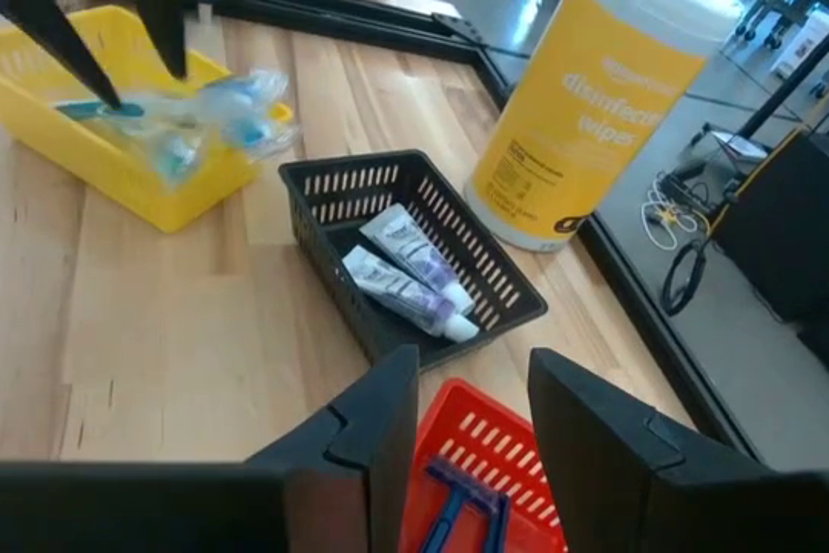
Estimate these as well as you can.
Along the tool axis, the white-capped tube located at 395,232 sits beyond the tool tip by 9.9 inches.
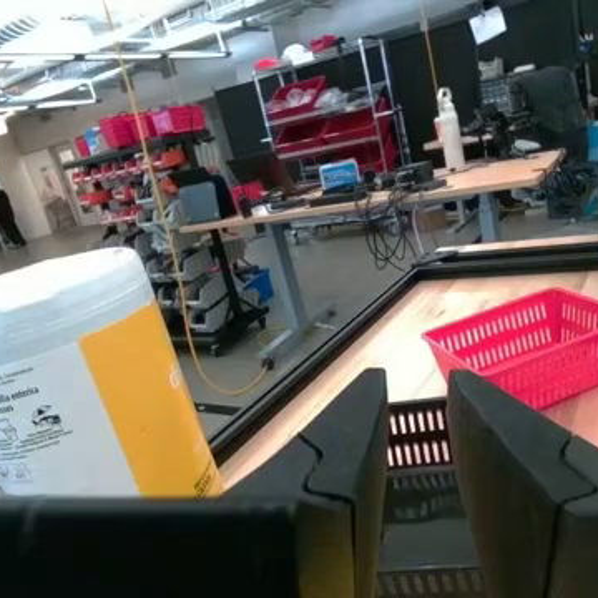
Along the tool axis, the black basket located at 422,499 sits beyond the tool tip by 7.9 inches.
